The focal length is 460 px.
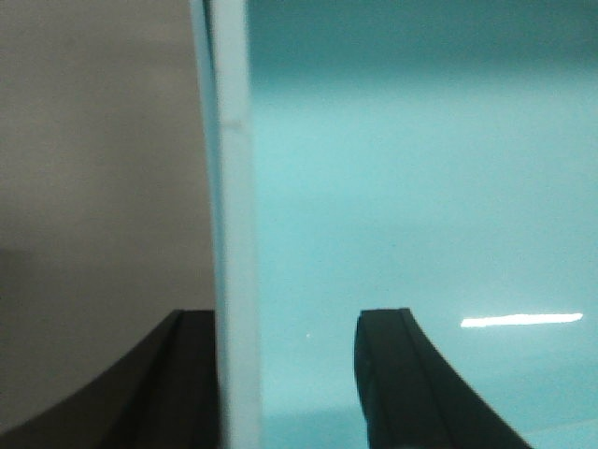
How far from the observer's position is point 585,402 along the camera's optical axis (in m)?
0.215

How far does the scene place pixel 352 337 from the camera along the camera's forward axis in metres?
0.208

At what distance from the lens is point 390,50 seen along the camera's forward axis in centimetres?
19.7

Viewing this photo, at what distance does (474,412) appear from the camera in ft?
0.238

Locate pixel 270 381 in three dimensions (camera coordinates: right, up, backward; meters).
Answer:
(-0.008, -0.083, -0.218)

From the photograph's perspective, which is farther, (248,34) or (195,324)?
(248,34)

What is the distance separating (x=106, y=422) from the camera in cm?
6.7

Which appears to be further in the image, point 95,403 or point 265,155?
point 265,155

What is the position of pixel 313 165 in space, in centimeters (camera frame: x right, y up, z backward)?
(1.1, 1.7, -20.1)

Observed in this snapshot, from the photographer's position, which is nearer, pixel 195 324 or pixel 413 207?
pixel 195 324

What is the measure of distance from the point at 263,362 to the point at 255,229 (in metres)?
0.062

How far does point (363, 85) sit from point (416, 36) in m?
0.030

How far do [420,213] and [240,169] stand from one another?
14.6 cm

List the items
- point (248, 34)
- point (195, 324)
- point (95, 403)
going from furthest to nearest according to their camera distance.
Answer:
point (248, 34)
point (195, 324)
point (95, 403)

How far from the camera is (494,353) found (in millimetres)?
207

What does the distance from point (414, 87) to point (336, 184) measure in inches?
2.10

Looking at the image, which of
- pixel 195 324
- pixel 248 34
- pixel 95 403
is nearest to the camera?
pixel 95 403

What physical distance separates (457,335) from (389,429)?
0.150 m

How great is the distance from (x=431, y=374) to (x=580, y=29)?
0.640 feet

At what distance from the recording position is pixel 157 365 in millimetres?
86

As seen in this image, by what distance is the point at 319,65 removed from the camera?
0.647ft

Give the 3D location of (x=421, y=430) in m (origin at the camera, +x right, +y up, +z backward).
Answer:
(0.020, -0.034, -0.069)

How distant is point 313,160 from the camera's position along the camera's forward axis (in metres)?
0.200
